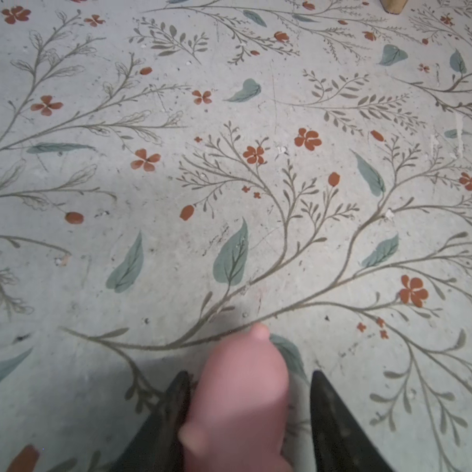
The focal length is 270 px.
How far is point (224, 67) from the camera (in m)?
0.175
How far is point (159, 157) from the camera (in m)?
0.139
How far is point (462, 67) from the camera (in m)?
0.217
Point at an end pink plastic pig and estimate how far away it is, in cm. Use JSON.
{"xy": [232, 430], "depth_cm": 7.5}
